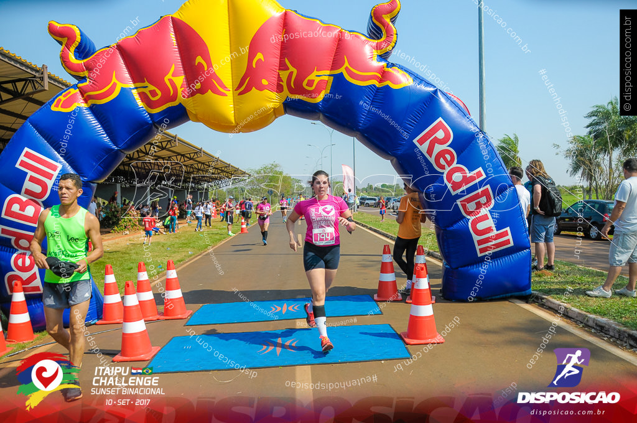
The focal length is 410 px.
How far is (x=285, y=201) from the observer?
2975cm

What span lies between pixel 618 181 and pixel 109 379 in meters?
23.7

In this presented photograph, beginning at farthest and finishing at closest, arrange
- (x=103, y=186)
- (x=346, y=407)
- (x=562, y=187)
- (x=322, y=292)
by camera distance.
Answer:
(x=103, y=186), (x=562, y=187), (x=322, y=292), (x=346, y=407)

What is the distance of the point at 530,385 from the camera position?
3713 mm

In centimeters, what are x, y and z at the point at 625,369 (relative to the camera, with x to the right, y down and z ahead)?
(290, 150, 391)

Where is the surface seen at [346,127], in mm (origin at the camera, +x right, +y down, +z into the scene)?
(442, -1335, 6598)

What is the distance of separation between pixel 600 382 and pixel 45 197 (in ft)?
22.8

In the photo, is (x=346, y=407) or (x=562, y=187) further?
(x=562, y=187)

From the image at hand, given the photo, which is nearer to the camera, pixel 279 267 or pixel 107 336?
pixel 107 336

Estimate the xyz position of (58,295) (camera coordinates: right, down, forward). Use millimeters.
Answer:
(-2519, 818, 4012)

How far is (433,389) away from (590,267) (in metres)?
7.25

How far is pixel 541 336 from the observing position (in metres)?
4.91

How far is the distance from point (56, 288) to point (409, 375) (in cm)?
350

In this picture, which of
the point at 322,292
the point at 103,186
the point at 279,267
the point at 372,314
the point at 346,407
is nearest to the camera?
the point at 346,407

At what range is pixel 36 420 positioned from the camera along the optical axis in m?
3.42

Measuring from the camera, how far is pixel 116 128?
6305mm

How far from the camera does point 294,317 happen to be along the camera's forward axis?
19.9 ft

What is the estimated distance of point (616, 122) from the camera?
26.1m

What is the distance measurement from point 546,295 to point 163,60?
22.5 ft

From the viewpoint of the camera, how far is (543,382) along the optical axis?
3777mm

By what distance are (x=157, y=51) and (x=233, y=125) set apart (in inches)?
61.7

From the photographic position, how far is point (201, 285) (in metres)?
8.73

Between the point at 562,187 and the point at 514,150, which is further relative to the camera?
the point at 514,150
